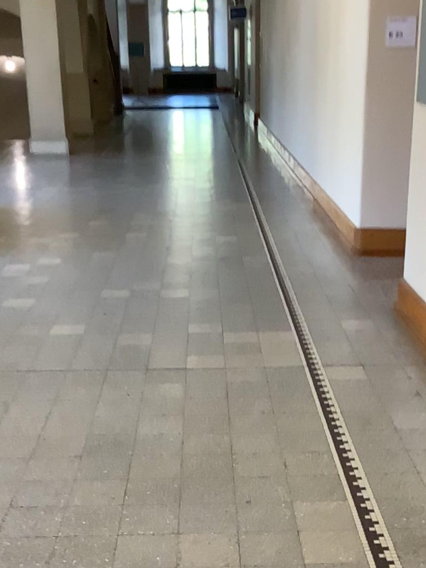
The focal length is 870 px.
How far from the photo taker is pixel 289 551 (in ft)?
8.96

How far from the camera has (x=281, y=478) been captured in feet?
10.6

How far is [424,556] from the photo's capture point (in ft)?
8.80

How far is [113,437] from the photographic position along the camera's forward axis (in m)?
3.59

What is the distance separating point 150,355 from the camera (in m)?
4.53

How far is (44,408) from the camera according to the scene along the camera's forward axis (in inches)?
153

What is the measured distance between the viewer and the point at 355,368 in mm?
4334

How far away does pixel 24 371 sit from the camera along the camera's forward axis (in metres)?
4.32
